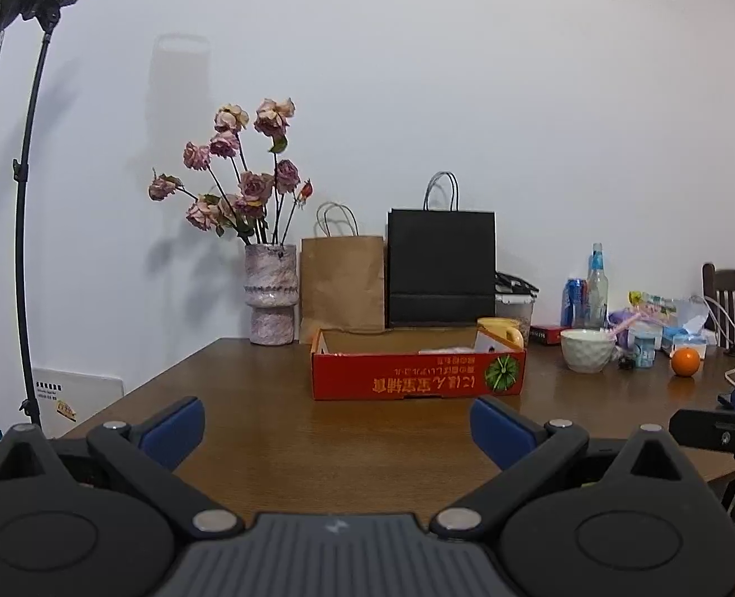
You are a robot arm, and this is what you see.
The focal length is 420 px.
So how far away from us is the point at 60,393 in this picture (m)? 1.089 metres
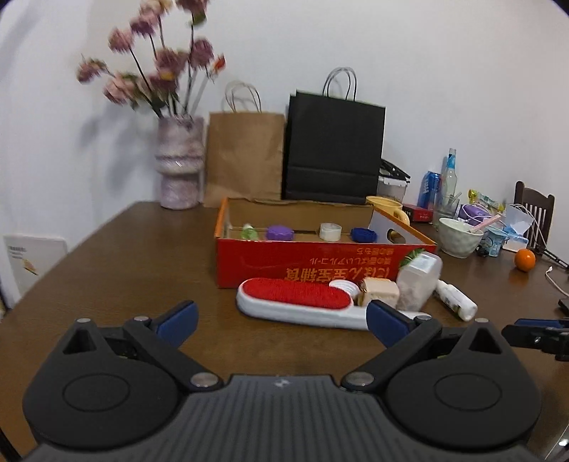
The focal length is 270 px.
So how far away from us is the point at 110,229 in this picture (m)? 0.479 metres
